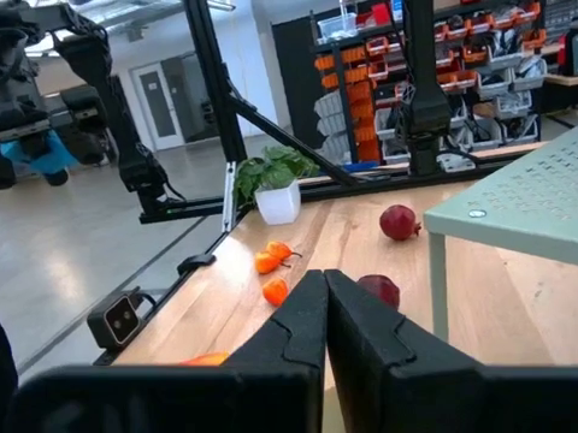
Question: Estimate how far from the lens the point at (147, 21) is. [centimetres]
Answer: around 458.6 centimetres

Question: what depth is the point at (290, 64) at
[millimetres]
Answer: around 4144 millimetres

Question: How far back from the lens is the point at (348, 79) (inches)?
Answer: around 104.7 inches

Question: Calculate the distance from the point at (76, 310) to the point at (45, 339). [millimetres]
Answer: around 291 millimetres

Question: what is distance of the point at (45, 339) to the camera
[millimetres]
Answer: around 2171 millimetres

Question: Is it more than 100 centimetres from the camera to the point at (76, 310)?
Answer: yes

